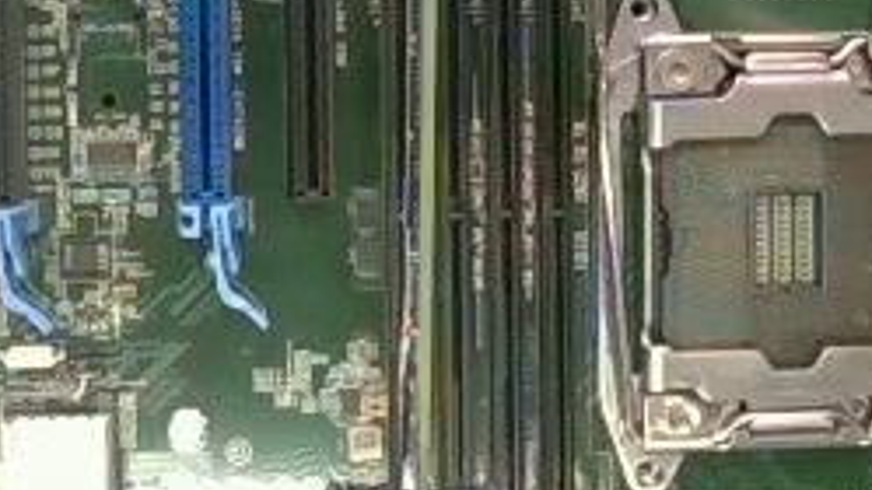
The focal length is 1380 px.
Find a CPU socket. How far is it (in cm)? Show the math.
Position in the image: (789, 222)
Endpoints: (784, 31), (799, 444)
Apparent size = √((799 - 784)² + (444 - 31)²) = 413 px
Actual size ≈ 8.3 cm
Distance from the camera = focal length × actual size / apparent size = 1380 × 8.3 / 413 = 27.7 cm
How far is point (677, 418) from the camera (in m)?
0.276
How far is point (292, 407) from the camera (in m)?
0.277
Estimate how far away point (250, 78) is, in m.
0.275
